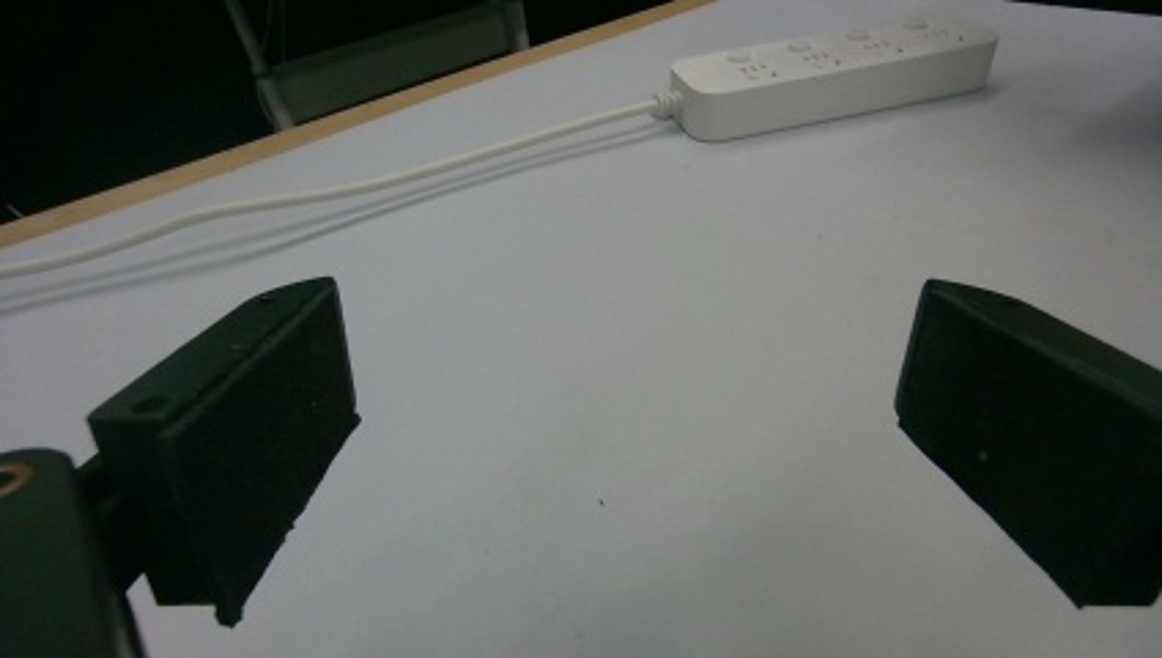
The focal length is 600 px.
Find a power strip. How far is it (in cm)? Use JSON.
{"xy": [779, 86], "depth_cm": 35.6}
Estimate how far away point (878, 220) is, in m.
0.292
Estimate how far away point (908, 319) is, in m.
0.240
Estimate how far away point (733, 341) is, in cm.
24.1
